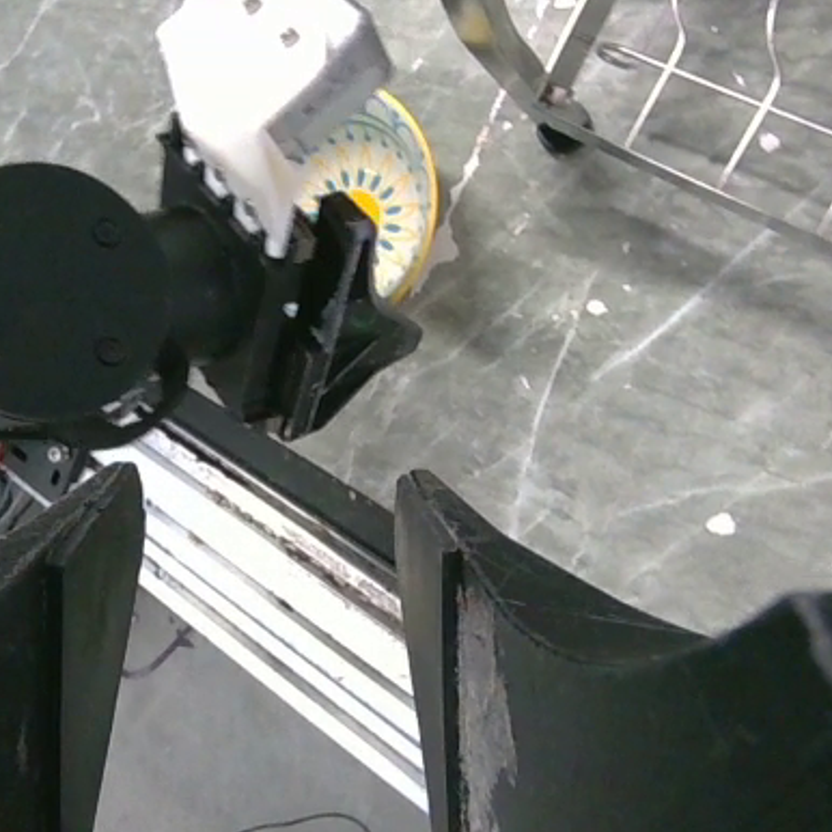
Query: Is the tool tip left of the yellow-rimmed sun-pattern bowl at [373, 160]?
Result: yes
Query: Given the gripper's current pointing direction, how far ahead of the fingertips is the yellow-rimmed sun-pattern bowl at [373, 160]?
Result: about 28.1 centimetres
